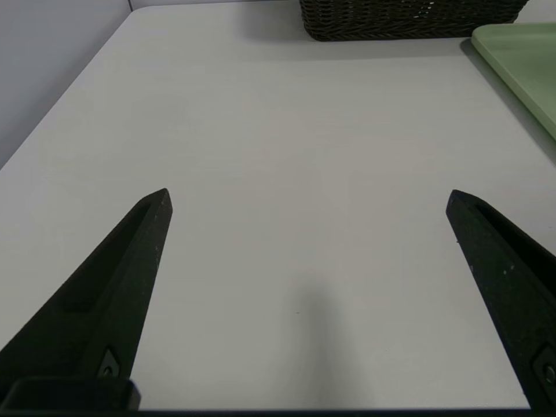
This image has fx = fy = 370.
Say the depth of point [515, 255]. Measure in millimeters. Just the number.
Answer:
88
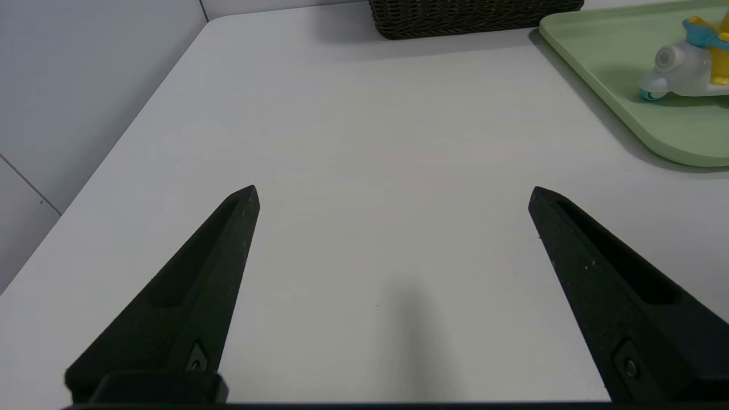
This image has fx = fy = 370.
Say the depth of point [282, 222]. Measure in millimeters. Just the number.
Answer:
245
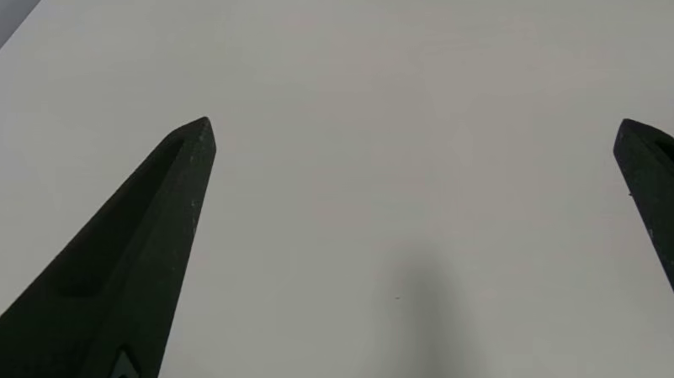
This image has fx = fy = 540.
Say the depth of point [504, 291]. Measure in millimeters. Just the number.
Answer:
193
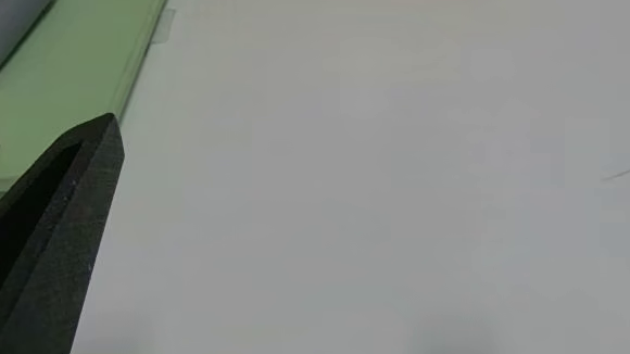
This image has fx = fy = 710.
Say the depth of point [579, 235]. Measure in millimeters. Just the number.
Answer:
243
